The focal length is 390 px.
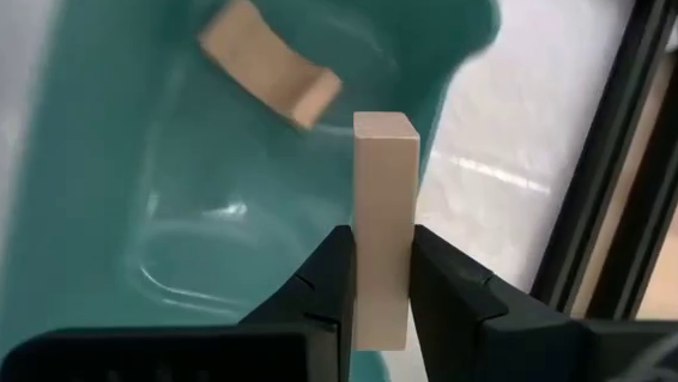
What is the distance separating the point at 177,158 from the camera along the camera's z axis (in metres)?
0.206

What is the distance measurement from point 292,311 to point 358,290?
1.55 inches

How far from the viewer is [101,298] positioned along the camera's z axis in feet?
0.630

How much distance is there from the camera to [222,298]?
21.8cm

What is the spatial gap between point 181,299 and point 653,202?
0.304 meters

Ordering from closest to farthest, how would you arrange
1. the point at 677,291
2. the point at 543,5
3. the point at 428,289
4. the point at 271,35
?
the point at 428,289 < the point at 271,35 < the point at 543,5 < the point at 677,291

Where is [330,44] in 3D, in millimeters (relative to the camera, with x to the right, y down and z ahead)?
(-5, -80, 211)

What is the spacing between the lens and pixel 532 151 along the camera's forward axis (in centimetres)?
24.5

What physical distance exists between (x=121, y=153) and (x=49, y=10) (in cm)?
7.8

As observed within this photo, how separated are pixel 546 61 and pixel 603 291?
0.531 ft

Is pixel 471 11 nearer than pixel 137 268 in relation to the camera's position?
Yes

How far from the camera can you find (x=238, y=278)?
218 mm

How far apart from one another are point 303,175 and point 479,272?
15.0 cm

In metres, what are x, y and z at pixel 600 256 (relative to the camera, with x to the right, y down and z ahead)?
(0.183, 0.046, 0.266)

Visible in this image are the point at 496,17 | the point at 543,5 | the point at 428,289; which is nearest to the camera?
the point at 428,289

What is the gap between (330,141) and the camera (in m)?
0.218

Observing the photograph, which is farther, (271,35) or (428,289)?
(271,35)

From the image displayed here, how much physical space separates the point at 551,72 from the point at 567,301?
148 millimetres

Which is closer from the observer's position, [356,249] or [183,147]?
[356,249]

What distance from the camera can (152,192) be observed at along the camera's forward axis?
0.677 ft

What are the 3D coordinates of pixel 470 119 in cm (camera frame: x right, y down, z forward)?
(8.0, -4.4, 23.4)

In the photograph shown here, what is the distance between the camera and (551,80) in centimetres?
24.1

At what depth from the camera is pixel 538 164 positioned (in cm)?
24.7
